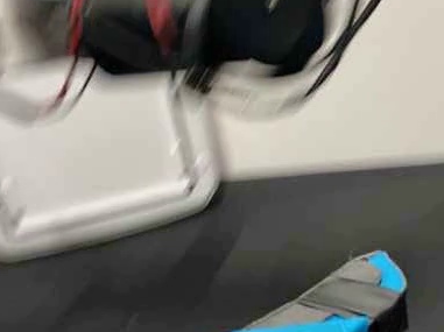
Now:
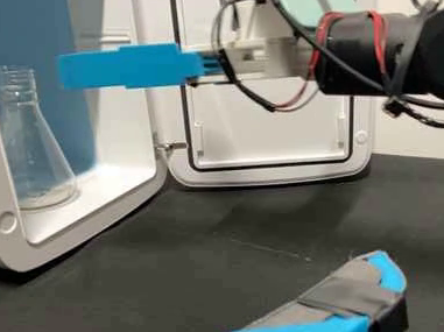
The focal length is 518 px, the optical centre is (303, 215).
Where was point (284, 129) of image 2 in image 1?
[114, 172]
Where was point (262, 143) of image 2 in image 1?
[92, 191]
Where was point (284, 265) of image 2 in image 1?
out of view
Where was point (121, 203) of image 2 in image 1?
out of view
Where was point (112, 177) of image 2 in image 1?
out of view
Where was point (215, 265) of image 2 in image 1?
out of view
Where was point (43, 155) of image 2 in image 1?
out of view
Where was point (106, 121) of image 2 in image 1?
out of view
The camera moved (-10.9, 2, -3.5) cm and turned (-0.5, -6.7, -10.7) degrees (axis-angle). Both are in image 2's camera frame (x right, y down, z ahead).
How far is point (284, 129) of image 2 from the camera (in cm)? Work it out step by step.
Match in image 1: (114, 172)
Lens distortion: small
Corrected for the turn = (114, 172) rotated by (0.5, 6.7, 10.7) degrees = (191, 141)
Shift in x = 191 - 284 = -93 px
Pixels from centre = 191 - 303 = -112 px
Depth = (focal length × move right - pixels from centre × move ahead) / shift = (518 × (-10.9) - (-112) × (-3.5)) / (-93) = (-5646.2 - 392) / (-93) = -6038.2 / (-93) = 64.9 cm
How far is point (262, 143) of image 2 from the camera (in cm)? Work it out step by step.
Match in image 1: (92, 191)
Lens distortion: small
Corrected for the turn = (92, 191) rotated by (0.5, 6.7, 10.7) degrees = (167, 156)
Shift in x = 167 - 262 = -95 px
Pixels from centre = 167 - 303 = -136 px
Depth = (focal length × move right - pixels from centre × move ahead) / shift = (518 × (-10.9) - (-136) × (-3.5)) / (-95) = (-5646.2 - 476) / (-95) = -6122.2 / (-95) = 64.4 cm
